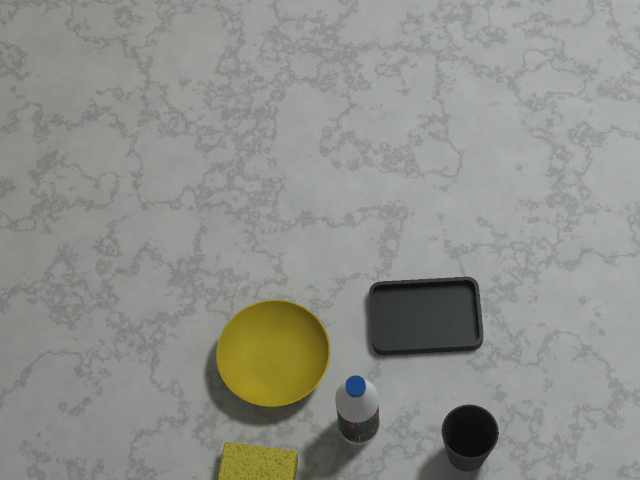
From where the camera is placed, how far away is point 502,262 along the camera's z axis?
7.140 feet

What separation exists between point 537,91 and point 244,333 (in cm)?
69.2

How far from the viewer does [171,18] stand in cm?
243.6

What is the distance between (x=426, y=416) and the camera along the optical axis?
2.065m

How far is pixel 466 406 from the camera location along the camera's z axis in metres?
1.954

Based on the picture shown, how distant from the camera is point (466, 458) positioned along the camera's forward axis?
191.9 cm

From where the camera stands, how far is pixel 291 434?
6.771 ft

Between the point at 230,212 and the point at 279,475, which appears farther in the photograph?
the point at 230,212

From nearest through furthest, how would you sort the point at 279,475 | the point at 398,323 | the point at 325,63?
1. the point at 279,475
2. the point at 398,323
3. the point at 325,63

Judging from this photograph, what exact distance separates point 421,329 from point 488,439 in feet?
0.751

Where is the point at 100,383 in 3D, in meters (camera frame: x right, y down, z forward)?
(-0.360, 0.235, 2.120)

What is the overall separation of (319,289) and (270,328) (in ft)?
0.357

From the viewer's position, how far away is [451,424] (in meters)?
1.983

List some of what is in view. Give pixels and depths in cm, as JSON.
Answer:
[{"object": "tray", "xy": [426, 316], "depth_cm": 213.7}, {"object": "bowl", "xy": [273, 352], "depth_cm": 212.3}]

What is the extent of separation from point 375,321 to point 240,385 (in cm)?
24.7

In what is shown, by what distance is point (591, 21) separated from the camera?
238.1cm

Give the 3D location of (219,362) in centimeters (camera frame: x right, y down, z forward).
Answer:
(-16.1, 19.7, 207.7)

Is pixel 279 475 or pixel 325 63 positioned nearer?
pixel 279 475
